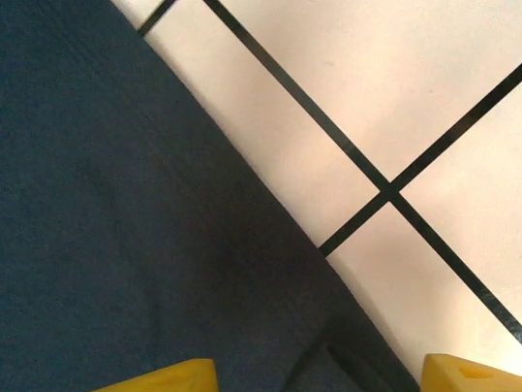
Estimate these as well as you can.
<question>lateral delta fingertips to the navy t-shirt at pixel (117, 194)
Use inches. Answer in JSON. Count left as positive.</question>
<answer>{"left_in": 2.8}</answer>
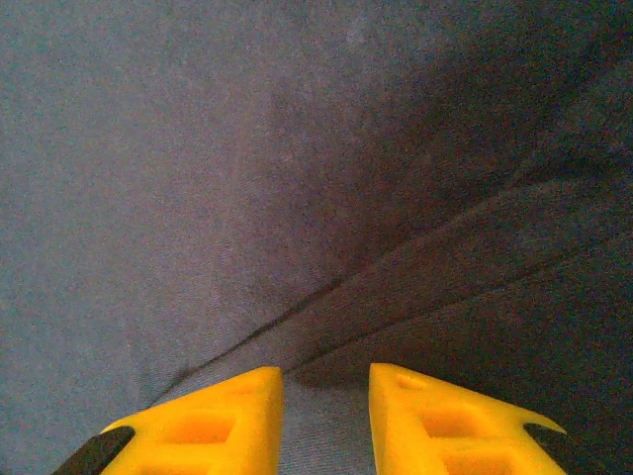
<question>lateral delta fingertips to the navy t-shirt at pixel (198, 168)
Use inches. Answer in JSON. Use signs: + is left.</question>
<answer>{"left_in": 1.7}</answer>
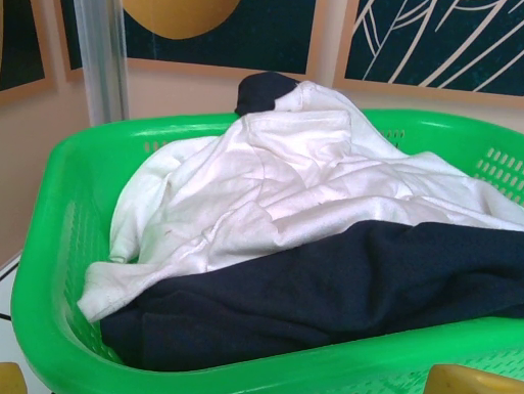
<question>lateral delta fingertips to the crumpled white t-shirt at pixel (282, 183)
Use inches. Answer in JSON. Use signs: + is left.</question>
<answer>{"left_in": -1.7}</answer>
